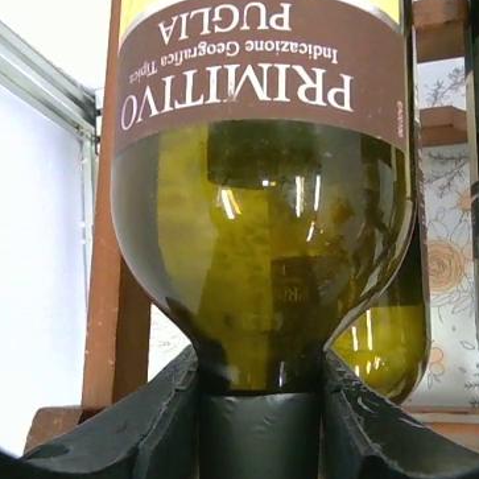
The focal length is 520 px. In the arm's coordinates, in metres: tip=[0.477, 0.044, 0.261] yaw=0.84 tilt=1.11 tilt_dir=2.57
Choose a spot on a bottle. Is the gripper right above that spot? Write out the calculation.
Bottle: pixel (261, 181)
Going straight down, the gripper lands at: (259, 357)
Offset right in the picture ≈ 0.018 m
Offset up in the picture ≈ 0.028 m
Picture right, in the arm's axes = (cos(yaw), sin(yaw)) = (cos(0.84), sin(0.84)) = (0.667, 0.745)
Picture up, in the arm's axes = (-sin(yaw), cos(yaw)) = (-0.745, 0.667)
Move = offset right · picture right + offset up · picture up = 0.018 · (0.667, 0.745) + 0.028 · (-0.745, 0.667) = (-0.009, 0.032) m
Goal = tip + move = (0.477, 0.044) + (-0.009, 0.032) = (0.468, 0.076) m
Length of the move = √((-0.009)² + 0.032²) = 0.033 m
Lined up (within 0.02 m)? 0.033 ≥ 0.02, so no
